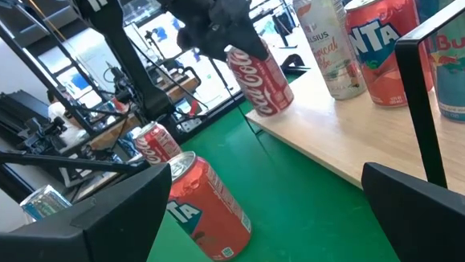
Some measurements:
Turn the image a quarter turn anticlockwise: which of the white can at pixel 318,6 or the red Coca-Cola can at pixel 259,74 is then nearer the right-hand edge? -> the red Coca-Cola can
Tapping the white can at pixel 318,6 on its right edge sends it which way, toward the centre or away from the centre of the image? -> toward the centre
